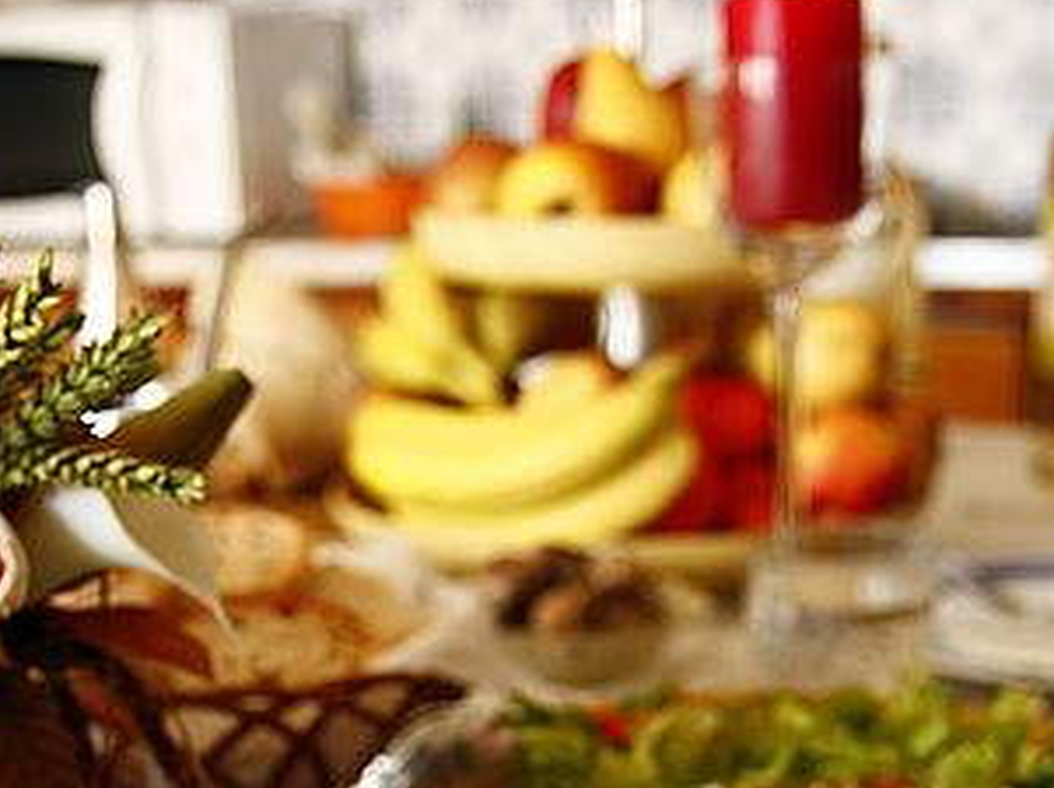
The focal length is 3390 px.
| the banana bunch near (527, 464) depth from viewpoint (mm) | 1624 |
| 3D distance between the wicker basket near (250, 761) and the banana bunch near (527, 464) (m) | 0.360 |
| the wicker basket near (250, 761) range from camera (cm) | 131.4 |
